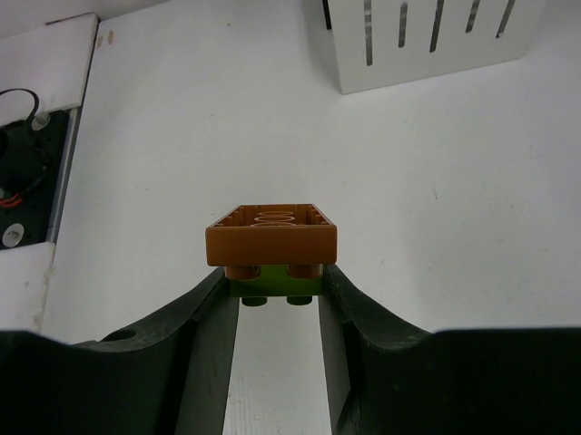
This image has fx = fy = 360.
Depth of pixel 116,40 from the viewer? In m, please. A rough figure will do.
0.54 m
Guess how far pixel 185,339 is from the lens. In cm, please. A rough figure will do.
7 cm
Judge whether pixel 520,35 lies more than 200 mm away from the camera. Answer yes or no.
yes
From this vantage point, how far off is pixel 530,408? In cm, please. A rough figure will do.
3 cm
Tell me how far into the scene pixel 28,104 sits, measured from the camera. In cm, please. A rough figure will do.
52 cm
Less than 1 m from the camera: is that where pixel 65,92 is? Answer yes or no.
yes
